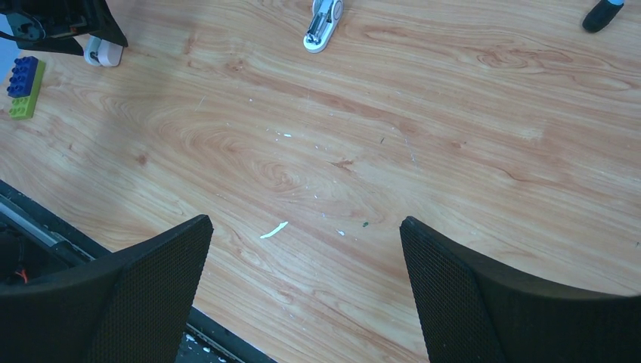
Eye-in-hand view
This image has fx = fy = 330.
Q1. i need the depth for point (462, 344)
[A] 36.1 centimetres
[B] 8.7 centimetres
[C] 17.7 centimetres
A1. B

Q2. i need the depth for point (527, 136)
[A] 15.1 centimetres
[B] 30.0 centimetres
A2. B

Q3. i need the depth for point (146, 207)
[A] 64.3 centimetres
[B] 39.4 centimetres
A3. B

